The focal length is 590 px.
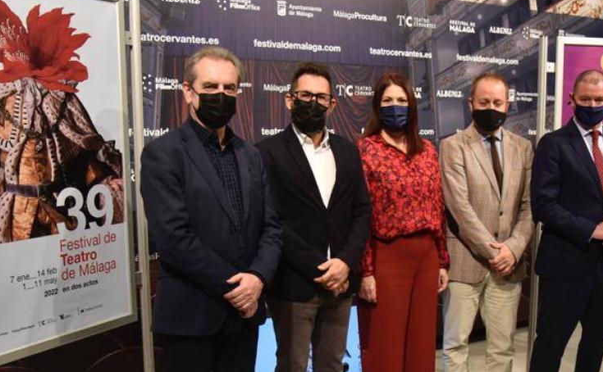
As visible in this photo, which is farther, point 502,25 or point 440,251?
point 502,25

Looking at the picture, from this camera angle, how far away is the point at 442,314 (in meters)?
3.77

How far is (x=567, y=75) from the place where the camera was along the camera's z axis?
2.92 metres

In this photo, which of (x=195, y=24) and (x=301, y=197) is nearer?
(x=301, y=197)

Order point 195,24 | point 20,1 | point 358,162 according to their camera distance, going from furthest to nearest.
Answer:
point 195,24
point 358,162
point 20,1

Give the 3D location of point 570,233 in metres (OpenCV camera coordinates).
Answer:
(1.11, 0.20, 2.37)

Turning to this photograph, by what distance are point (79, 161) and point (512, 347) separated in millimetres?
2004

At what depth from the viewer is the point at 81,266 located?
6.78ft

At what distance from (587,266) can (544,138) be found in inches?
22.8

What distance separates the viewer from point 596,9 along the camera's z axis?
4206 millimetres

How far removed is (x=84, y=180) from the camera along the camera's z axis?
81.1 inches

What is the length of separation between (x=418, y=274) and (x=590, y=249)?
0.75 metres

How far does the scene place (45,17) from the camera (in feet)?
6.27

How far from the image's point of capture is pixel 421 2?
362 cm

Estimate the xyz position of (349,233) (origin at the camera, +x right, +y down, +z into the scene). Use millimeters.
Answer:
(184, 178, 2210)

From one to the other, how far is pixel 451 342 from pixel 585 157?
0.99m

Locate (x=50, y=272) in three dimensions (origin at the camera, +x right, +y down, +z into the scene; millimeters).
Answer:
(-810, 283, 1969)

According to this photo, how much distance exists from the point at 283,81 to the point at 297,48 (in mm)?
200

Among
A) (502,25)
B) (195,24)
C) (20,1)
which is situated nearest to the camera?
(20,1)

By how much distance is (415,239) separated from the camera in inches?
91.6

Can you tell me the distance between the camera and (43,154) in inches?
75.8

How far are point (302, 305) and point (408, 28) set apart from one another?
2095 millimetres
